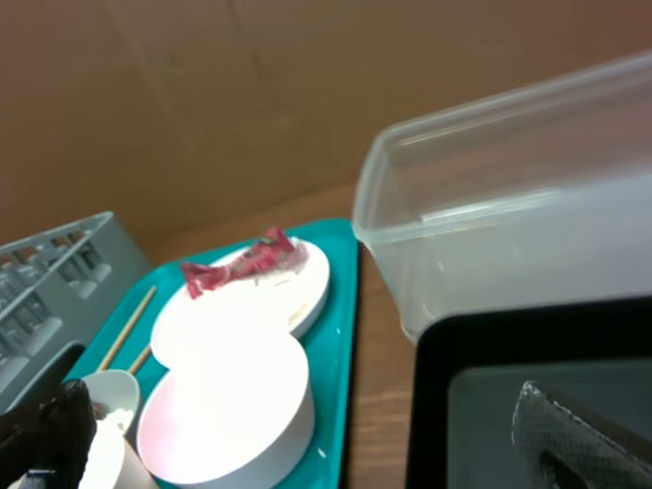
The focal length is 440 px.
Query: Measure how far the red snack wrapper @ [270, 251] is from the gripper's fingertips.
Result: About 34.2 cm.
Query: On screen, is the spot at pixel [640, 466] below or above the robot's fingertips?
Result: Below.
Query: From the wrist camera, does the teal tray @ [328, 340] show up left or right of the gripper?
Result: Right.
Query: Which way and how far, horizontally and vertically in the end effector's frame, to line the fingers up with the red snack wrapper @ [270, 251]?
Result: 3.2 cm to the left / 11.7 cm down.
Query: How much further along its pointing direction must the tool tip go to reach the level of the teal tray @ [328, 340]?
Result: About 22.3 cm.
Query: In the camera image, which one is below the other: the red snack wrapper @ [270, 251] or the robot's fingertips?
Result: The robot's fingertips.
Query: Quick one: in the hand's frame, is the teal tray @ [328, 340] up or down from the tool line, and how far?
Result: 15.1 cm down.
